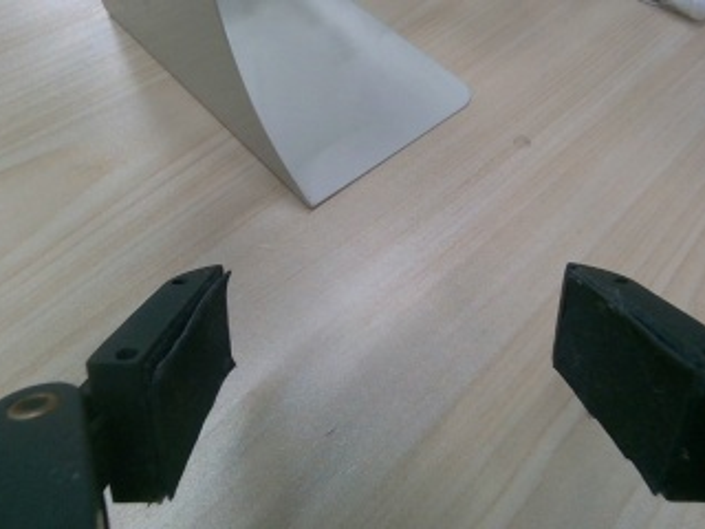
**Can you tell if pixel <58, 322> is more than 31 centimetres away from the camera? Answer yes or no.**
No

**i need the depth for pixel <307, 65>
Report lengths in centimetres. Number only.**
19.0

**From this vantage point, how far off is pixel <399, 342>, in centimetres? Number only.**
13.6

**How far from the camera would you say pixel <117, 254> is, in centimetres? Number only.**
14.5

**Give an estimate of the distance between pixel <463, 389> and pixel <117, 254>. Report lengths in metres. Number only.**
0.110

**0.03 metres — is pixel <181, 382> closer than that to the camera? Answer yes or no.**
No

